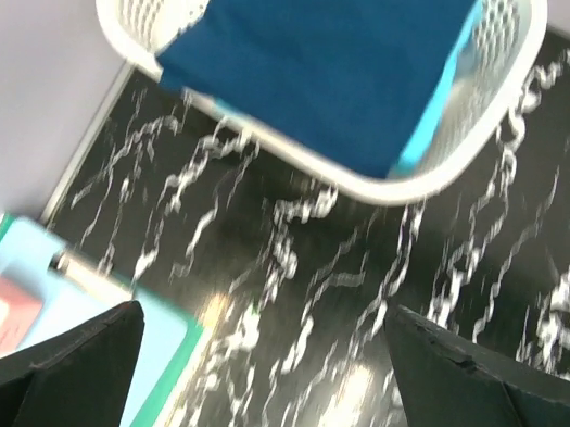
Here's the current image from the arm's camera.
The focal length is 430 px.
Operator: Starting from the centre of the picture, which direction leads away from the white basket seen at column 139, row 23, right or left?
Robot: Right
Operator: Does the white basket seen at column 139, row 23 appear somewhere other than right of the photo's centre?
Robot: Yes
